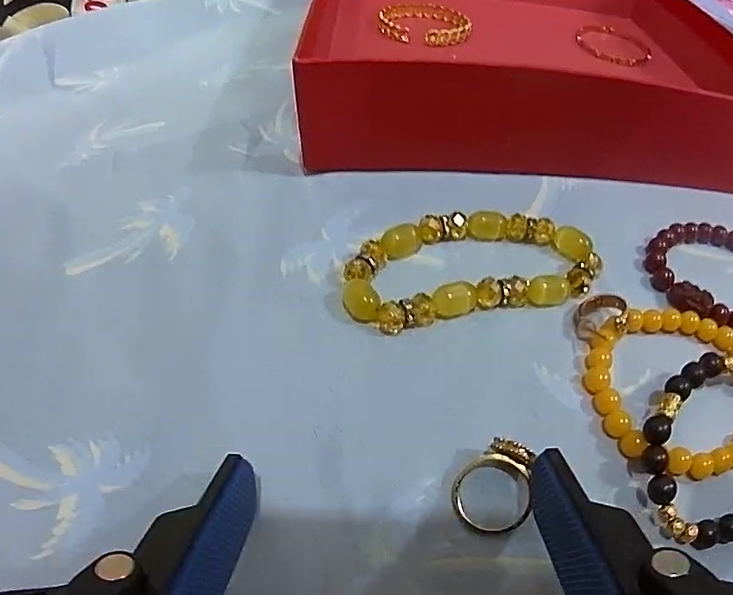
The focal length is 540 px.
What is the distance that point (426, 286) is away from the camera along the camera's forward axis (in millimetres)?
171

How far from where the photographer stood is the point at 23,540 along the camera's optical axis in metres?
0.114

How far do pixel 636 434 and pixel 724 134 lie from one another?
0.464 ft

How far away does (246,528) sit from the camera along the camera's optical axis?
0.109 meters

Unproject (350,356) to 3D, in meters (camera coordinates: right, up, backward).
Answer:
(-0.005, -0.017, -0.154)

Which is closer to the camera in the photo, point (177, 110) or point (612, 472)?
point (612, 472)

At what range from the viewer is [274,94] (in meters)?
0.257

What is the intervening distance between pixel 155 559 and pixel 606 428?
0.116 metres

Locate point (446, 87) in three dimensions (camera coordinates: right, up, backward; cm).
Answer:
(2.8, 7.4, -17.6)

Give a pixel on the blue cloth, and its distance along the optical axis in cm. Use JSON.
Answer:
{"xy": [42, 277], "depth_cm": 17.8}

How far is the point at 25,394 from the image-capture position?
145 millimetres

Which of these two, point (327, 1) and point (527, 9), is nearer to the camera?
point (327, 1)

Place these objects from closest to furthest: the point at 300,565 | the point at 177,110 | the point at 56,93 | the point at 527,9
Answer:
1. the point at 300,565
2. the point at 177,110
3. the point at 56,93
4. the point at 527,9

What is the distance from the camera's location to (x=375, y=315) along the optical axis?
0.522ft

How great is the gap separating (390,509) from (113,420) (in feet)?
0.272

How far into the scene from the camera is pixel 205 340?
0.521 feet

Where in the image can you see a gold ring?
[493,489]

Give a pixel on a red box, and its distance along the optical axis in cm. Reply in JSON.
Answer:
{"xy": [554, 147], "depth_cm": 19.5}

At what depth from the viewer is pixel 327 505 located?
12.5 cm

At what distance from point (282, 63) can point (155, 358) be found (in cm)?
19.7
